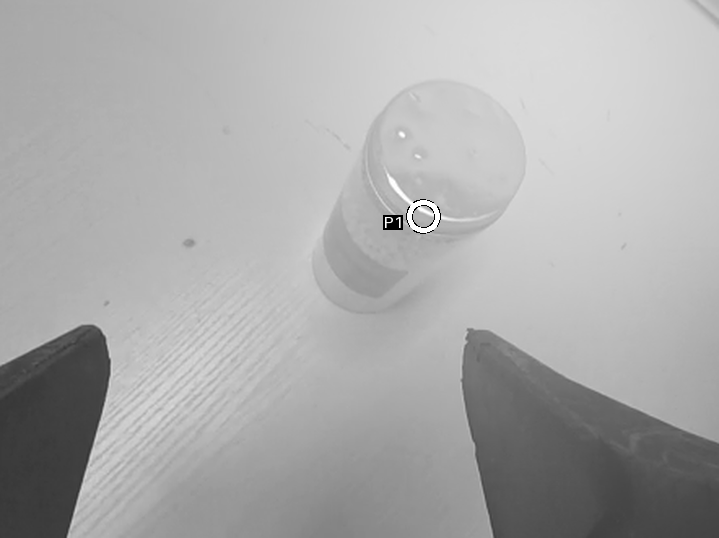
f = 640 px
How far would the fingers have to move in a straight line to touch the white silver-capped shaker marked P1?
9.5cm.
